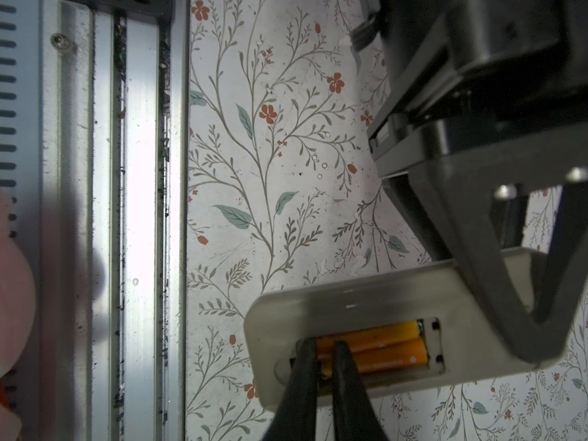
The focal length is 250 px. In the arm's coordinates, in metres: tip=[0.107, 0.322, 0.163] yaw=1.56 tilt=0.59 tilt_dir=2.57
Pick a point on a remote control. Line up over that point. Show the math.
Remote control: pixel (357, 305)
Going straight down, the gripper lands at: (321, 354)
Gap right in the image ≈ 0.013 m
Gap up in the image ≈ 0.017 m
Image right, in the arm's axes = (cos(yaw), sin(yaw)) = (cos(1.56), sin(1.56)) = (0.011, 1.000)
Image up, in the arm's axes = (-sin(yaw), cos(yaw)) = (-1.000, 0.011)
Move = gap right × image right + gap up × image up = 0.013 × (0.011, 1.000) + 0.017 × (-1.000, 0.011) = (-0.017, 0.013) m
New position = tip + move = (0.107, 0.322) + (-0.017, 0.013) = (0.090, 0.335) m
Length of the move = √((-0.017)² + 0.013²) = 0.021 m
Lined up already (within 0.02 m)? 0.021 ≥ 0.02, so no
